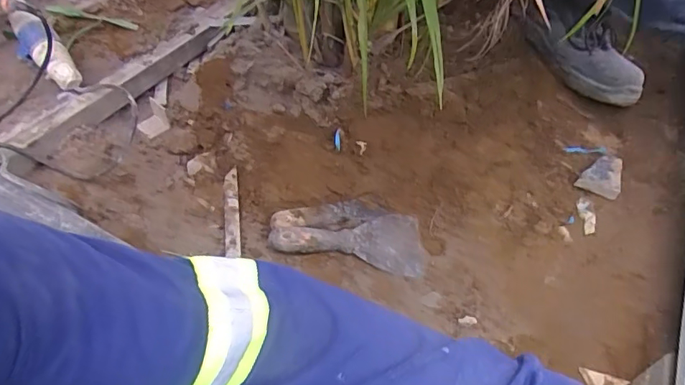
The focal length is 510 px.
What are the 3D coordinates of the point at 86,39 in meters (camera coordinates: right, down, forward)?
(-0.466, -0.278, 0.933)

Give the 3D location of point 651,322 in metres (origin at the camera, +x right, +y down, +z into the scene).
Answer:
(0.368, 0.154, 0.611)

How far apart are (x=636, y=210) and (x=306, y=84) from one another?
50.6cm

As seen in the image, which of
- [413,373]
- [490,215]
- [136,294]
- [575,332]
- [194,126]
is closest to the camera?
[136,294]

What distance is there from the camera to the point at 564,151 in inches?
31.49

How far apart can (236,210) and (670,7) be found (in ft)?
1.929

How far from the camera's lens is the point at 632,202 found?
741mm

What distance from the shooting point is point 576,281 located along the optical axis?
2.166 feet

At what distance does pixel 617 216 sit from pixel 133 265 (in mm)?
660

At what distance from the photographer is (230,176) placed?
2.436 ft

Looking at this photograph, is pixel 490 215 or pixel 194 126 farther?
pixel 194 126

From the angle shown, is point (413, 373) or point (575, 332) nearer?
point (413, 373)

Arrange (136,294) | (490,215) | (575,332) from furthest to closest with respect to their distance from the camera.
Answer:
(490,215) > (575,332) > (136,294)

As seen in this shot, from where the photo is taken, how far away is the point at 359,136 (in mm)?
774

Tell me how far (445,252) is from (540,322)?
144 millimetres

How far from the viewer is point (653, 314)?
616 mm

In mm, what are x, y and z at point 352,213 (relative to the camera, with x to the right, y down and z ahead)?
(14, 29, 709)

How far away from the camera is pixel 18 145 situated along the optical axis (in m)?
0.681

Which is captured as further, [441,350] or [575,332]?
[575,332]

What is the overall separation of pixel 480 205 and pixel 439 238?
78mm

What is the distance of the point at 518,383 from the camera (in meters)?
0.407

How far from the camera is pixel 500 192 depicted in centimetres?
73.7

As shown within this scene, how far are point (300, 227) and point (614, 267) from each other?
41.2cm
